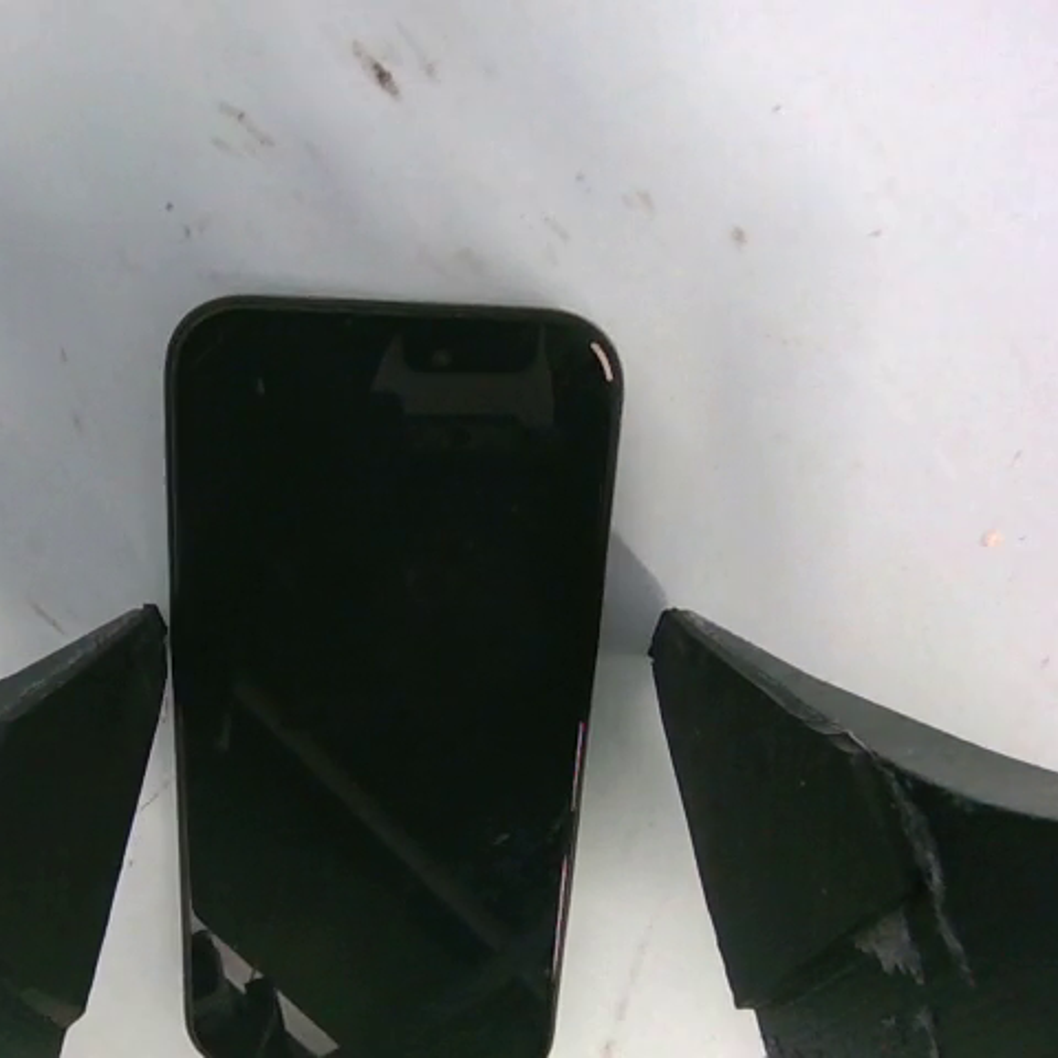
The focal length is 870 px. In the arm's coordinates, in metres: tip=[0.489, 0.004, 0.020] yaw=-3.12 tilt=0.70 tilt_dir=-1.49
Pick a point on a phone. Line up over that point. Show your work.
Phone: at (393, 472)
Where the gripper would land: (408, 632)
Offset right in the picture ≈ -0.001 m
Offset up in the picture ≈ 0.028 m
Picture right, in the arm's axes = (cos(yaw), sin(yaw)) = (cos(-3.12), sin(-3.12)) = (-1.000, -0.022)
Picture up, in the arm's axes = (-sin(yaw), cos(yaw)) = (0.022, -1.000)
Move = offset right * picture right + offset up * picture up = -0.001 * (-1.000, -0.022) + 0.028 * (0.022, -1.000) = (0.002, -0.028) m
Goal = tip + move = (0.489, 0.004) + (0.002, -0.028) = (0.491, -0.024) m
Length of the move = sqrt(0.002^2 + (-0.028)^2) = 0.028 m
Lined up to begin with (within 0.02 m)? 0.028 >= 0.02, so no
